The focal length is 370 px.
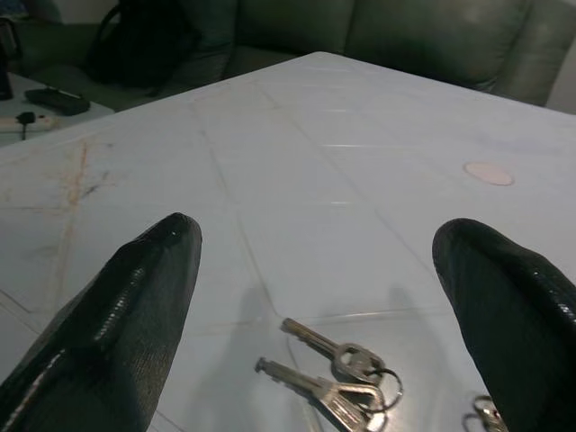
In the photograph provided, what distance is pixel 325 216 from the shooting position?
280mm

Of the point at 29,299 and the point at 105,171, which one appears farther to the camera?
the point at 105,171

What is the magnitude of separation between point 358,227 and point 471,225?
0.591 ft

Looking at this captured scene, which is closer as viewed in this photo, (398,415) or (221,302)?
(398,415)

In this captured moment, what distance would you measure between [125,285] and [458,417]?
6.29 inches

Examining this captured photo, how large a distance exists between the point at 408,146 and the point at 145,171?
0.28 metres

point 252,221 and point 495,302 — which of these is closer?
point 495,302

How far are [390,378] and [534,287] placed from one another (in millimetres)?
123

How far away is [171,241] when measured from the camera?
81 mm

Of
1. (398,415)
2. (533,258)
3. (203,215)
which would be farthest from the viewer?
(203,215)

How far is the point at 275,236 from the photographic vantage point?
0.831 feet

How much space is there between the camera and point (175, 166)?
31.7 cm

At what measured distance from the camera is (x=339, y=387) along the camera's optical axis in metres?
0.17

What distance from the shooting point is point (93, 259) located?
0.707ft

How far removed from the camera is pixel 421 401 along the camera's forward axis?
0.16m

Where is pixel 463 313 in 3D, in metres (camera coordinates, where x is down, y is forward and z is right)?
(0.025, 0.089, 0.043)

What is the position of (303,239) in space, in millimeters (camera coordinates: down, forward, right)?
(20, 253, 11)

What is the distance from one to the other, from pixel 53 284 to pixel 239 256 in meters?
0.10

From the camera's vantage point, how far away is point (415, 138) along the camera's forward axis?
17.41 inches

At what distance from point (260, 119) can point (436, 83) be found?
530 millimetres

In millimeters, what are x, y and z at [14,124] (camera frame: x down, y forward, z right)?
(-222, 929, -696)

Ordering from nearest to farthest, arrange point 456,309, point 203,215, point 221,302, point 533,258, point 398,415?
point 533,258 < point 456,309 < point 398,415 < point 221,302 < point 203,215

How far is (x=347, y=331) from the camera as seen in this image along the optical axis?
192 mm
